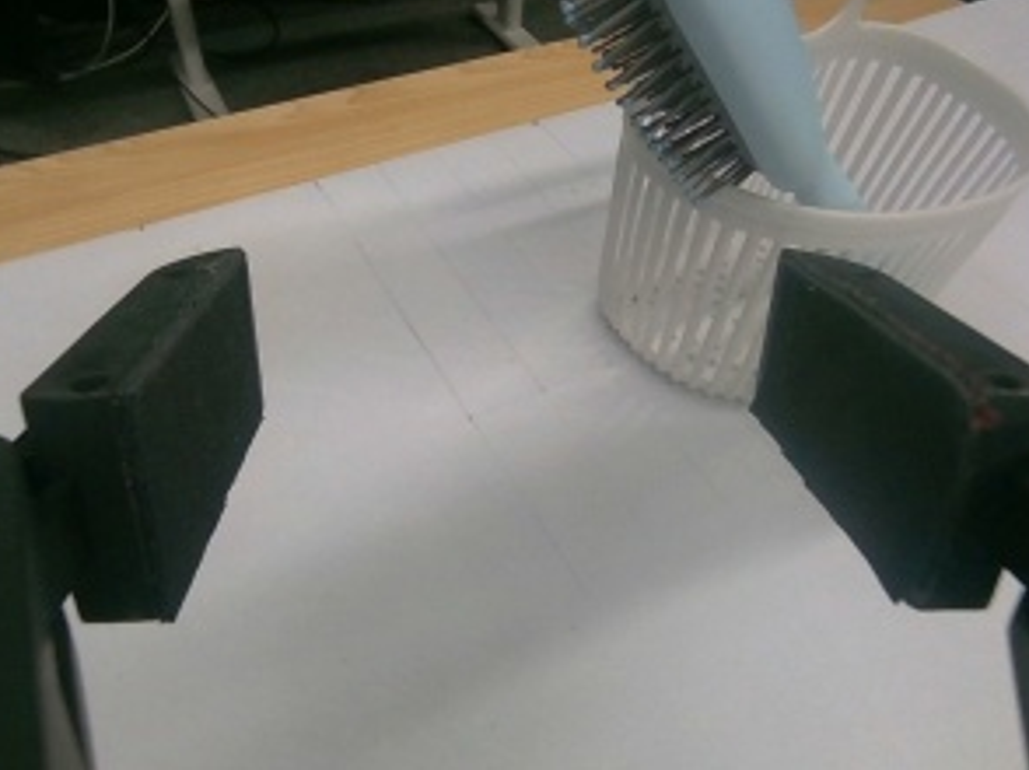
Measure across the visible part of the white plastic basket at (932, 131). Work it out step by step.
Real size ~ 15.6 cm
Edges: (628, 339), (959, 58)
Size in pixels = sqrt((959 - 628)**2 + (339 - 58)**2) = 434 px
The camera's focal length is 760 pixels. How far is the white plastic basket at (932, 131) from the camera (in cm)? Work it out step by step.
Depth = focal length * real size / size in pixels = 760 * 15.6 / 434 = 27.3 cm
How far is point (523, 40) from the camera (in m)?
1.749
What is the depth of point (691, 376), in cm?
27.3
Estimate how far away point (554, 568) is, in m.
0.234
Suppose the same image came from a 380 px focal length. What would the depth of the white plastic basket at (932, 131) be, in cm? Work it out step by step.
Depth = focal length * real size / size in pixels = 380 * 15.6 / 434 = 13.7 cm
